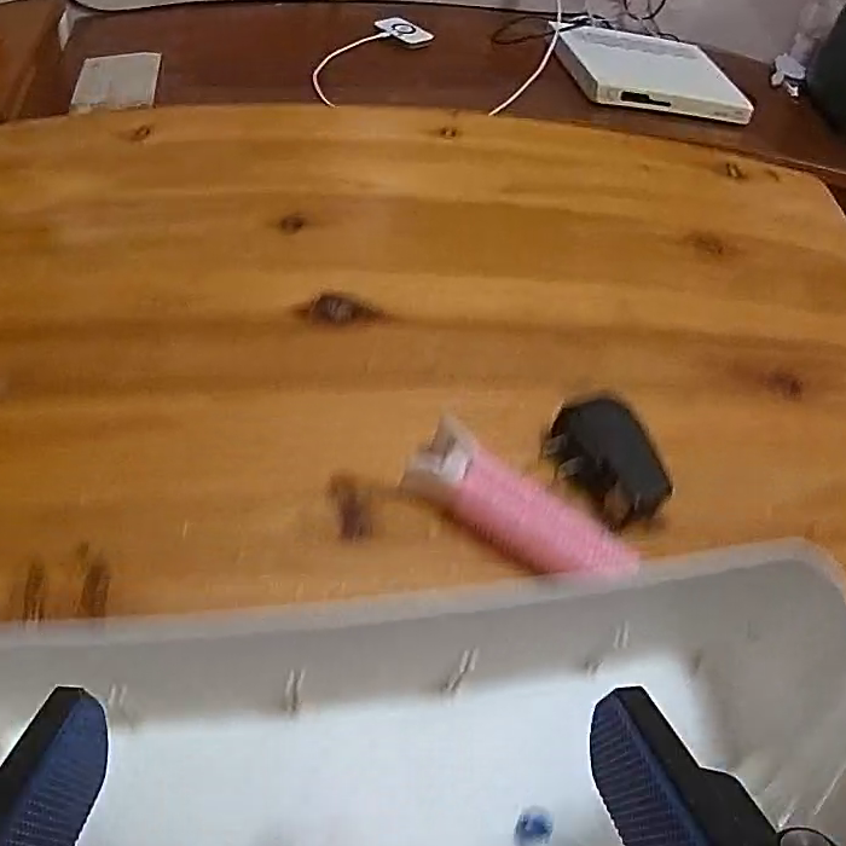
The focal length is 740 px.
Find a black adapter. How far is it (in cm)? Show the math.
Position in the image: (612, 461)
Edge pixels: (560, 407), (663, 510)
Span in pixels = √((663 - 560)² + (510 - 407)²) = 146 px
Actual span ≈ 6.4 cm
Depth = focal length × actual span / span in pixels = 740 × 6.4 / 146 = 32.4 cm
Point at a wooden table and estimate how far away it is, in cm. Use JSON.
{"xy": [340, 297], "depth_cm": 37.1}
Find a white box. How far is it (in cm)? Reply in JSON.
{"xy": [654, 71], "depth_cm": 101.4}
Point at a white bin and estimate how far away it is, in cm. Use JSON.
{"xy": [763, 589], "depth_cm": 23.5}
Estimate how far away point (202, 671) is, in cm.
22.2
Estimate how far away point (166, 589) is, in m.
0.289
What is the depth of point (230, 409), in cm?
33.2
